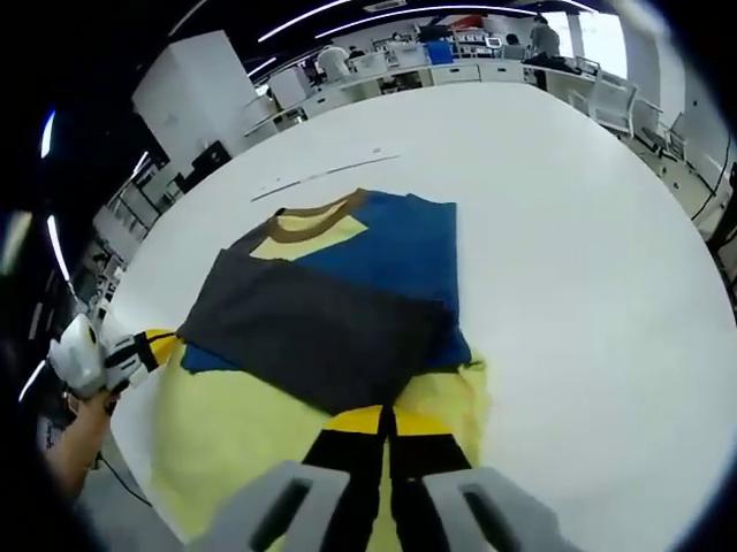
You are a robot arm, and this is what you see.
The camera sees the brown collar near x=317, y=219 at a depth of 10.4 in.
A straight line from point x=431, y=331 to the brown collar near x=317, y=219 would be 7.6 in long.
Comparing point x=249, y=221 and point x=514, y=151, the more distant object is point x=249, y=221.
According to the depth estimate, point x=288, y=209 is 11.7 in from the camera.
